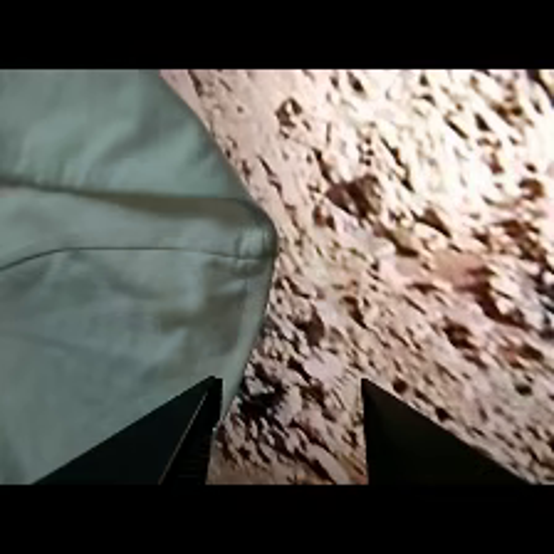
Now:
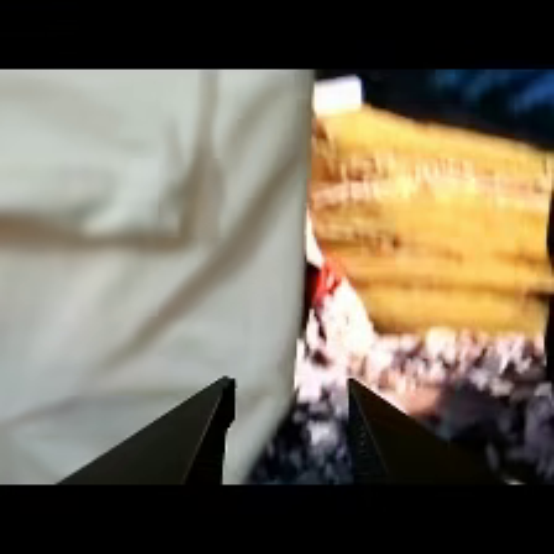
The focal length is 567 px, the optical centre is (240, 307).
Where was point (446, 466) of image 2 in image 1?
on the gripper
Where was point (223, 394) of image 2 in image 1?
on the gripper
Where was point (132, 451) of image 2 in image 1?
on the gripper
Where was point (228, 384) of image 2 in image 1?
on the gripper
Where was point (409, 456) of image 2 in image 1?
on the gripper
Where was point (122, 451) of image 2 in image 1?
on the gripper
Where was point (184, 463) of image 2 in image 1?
on the gripper
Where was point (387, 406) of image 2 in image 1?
on the gripper
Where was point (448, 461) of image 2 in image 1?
on the gripper
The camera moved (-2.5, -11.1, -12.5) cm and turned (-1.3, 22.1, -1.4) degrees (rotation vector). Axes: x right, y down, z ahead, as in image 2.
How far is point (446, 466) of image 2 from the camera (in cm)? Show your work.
In image 1: it moves with the camera, so can't triangulate
Depth by eye ≈ 10.9 cm
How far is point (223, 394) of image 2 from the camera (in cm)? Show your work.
In image 1: it moves with the camera, so can't triangulate
Depth by eye ≈ 15.0 cm
